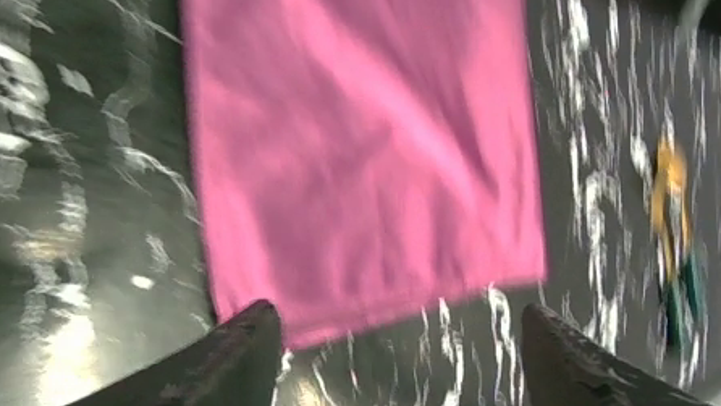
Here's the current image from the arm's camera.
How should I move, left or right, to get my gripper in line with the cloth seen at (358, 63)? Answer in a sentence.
With the gripper as reference, the cloth seen at (358, 63) sits to the left.
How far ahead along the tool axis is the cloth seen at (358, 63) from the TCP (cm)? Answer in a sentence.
To be level with the cloth seen at (358, 63), the gripper must still advance 24.0 cm.
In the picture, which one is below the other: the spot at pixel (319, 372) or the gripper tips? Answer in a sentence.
In the picture, the spot at pixel (319, 372) is below the gripper tips.
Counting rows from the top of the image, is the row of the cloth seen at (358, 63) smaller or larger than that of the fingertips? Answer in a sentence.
The row number is smaller for the cloth seen at (358, 63).
